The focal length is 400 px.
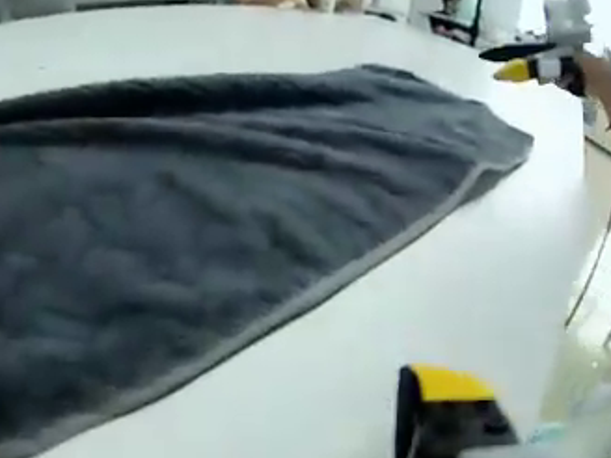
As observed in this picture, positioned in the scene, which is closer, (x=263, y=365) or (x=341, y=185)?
(x=263, y=365)

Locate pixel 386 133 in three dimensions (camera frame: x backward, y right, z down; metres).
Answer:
(-0.343, 0.076, -0.084)

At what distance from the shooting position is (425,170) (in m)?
0.318

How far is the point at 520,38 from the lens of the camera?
2.952 meters

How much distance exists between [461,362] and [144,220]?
0.179 m

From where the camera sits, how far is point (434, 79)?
2.290 feet

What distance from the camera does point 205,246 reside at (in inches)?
7.46

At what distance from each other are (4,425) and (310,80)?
394 mm

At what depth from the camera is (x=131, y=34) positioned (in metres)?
0.601

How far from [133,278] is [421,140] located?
0.280 m

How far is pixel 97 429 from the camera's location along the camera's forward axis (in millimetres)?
112

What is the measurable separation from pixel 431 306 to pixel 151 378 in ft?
0.477

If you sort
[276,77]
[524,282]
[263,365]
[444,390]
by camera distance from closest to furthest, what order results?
[444,390] → [263,365] → [524,282] → [276,77]

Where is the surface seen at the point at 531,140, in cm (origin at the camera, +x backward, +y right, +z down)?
(-50.9, 35.1, -11.7)

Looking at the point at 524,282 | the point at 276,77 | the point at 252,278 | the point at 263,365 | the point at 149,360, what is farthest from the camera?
the point at 276,77

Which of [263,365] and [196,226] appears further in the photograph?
[196,226]

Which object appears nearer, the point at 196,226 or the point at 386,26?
the point at 196,226

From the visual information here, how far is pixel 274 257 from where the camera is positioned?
19.7 centimetres

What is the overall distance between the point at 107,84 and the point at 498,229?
33.9cm

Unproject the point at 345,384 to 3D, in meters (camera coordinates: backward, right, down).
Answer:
(-0.156, 0.020, 0.065)

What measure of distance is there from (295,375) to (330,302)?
47 mm

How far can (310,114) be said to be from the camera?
358 millimetres

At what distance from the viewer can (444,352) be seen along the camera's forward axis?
17.9 centimetres
